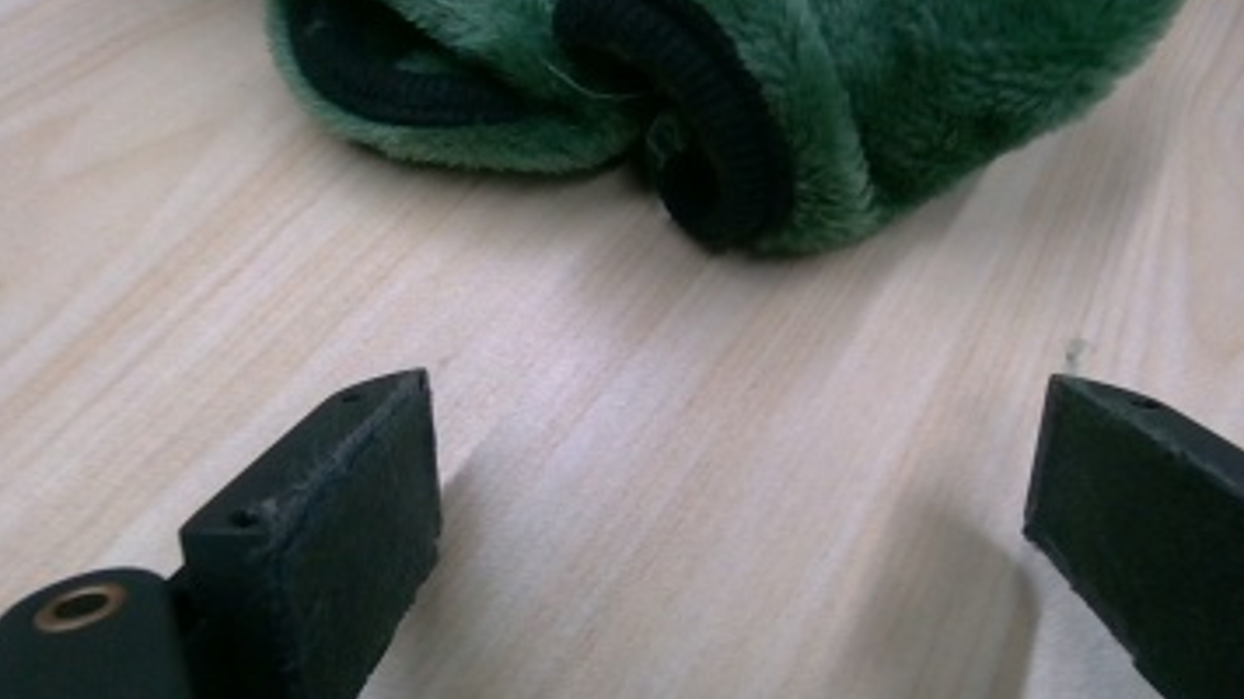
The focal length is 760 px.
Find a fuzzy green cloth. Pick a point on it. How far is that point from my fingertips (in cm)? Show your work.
Where the fingertips would meet: pixel (732, 417), depth ≈ 11.4 cm
Fuzzy green cloth: pixel (819, 78), depth ≈ 10.0 cm
Ahead = object depth − fingertip depth = 10.0 − 11.4 = -1.4 cm
Right of the fingertips ≈ 1.0 cm
Down from the fingertips ≈ -4.5 cm
Total distance = √(ahead² + right² + down²) = √((-1.4)² + 1.0² + (-4.5)²) = 4.8 cm
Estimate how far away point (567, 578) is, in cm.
10.1
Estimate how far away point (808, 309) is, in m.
0.124
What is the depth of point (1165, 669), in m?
0.072
